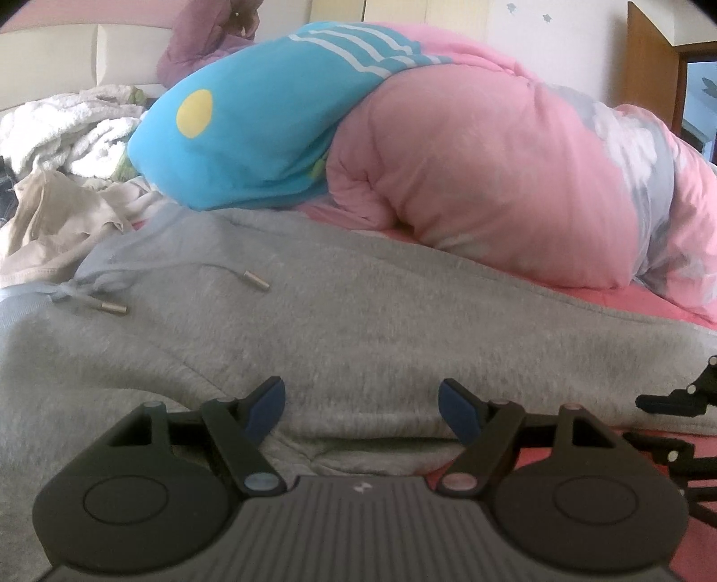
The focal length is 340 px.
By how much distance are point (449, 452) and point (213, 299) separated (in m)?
0.164

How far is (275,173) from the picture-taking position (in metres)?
0.321

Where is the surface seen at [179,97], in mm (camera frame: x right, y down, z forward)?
(-212, -244, 293)

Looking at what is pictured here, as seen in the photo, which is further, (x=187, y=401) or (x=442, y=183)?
(x=442, y=183)

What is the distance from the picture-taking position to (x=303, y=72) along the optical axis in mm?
265

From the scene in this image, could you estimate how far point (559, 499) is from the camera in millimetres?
48

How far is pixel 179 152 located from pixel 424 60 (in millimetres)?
277

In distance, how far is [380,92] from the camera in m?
0.262

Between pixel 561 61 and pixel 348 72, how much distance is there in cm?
235.6

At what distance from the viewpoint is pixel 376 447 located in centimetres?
14.0

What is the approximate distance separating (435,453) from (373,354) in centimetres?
6.5

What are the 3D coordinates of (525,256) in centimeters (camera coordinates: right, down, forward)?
(16.4, -4.9, 30.3)

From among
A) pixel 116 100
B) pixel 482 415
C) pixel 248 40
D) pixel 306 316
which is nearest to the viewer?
pixel 482 415

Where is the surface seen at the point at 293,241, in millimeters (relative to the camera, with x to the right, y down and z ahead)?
(-60, -57, 289)

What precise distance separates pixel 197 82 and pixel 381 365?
1.209 feet

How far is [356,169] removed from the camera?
1.083 feet

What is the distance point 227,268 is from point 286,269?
0.150ft

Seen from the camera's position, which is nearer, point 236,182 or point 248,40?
point 236,182

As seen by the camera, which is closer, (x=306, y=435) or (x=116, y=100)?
(x=306, y=435)

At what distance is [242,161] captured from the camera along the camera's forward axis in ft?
1.008

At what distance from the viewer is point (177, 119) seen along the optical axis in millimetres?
293

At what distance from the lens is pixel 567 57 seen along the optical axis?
1482 mm

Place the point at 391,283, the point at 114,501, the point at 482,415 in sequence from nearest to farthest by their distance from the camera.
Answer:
the point at 114,501 < the point at 482,415 < the point at 391,283
